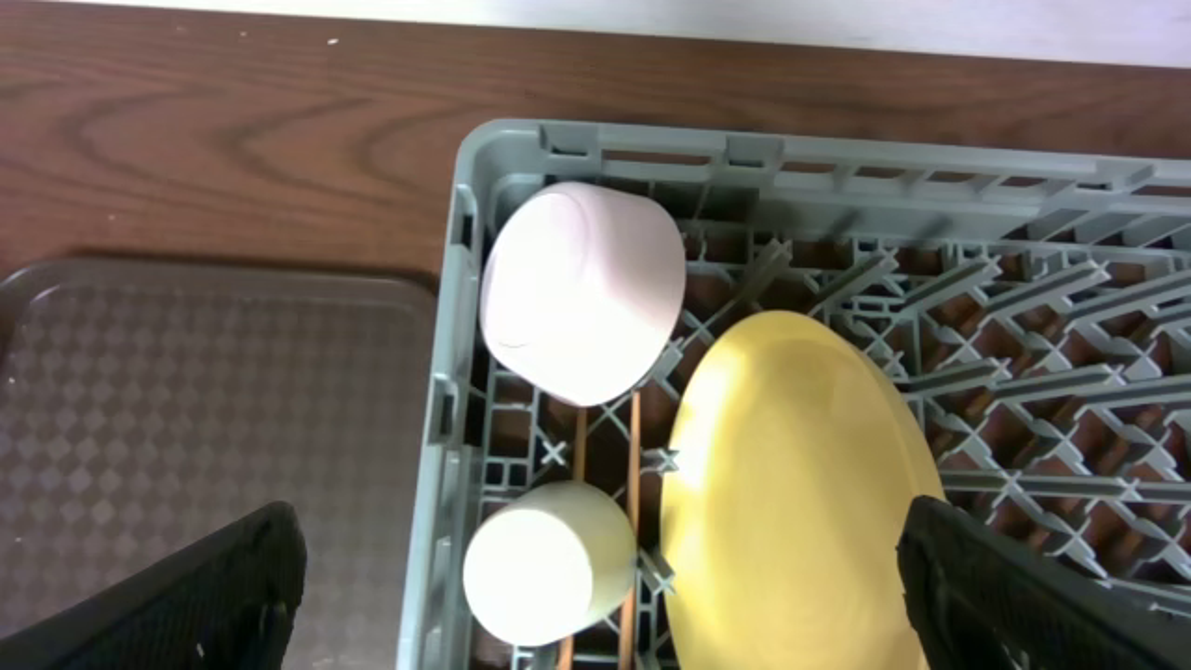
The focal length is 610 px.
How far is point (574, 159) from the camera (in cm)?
31.4
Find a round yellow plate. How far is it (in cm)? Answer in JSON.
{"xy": [801, 477], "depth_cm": 24.7}
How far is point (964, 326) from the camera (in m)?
0.367
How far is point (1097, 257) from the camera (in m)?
0.373
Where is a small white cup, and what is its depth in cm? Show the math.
Pixel: (551, 549)
Opposite edges: (517, 502), (581, 630)
Size in the image = sqrt((581 - 517)**2 + (630 - 502)**2) = 143 px
Actual size ~ 6.0 cm
Distance from the camera = focal length * actual size / size in the image = 610 * 6.0 / 143 = 25.6 cm
